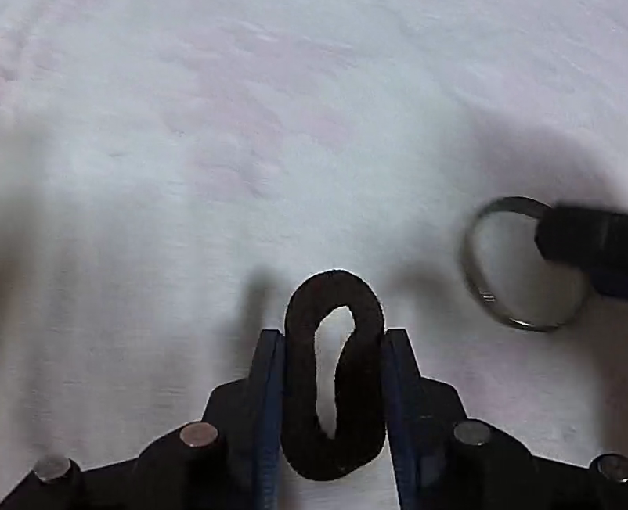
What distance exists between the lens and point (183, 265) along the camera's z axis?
16.9 centimetres

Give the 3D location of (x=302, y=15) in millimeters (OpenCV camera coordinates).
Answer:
(-8, -146, 268)

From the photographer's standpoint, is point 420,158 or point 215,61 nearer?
point 420,158

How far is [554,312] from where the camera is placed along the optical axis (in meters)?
0.175

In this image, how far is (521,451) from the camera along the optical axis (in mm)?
70

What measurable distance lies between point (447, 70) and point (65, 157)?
0.673 feet

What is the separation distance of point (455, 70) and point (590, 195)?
104mm

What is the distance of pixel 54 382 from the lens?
140mm

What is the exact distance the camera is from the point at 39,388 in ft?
0.452

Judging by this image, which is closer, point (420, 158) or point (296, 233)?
point (296, 233)

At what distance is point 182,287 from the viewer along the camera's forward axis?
0.541ft

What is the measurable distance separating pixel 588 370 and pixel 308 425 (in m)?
0.116

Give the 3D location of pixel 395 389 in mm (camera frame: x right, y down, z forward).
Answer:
(16, 28, 95)

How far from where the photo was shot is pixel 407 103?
22.8 cm

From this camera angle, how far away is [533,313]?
0.174 meters

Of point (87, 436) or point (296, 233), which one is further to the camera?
point (296, 233)
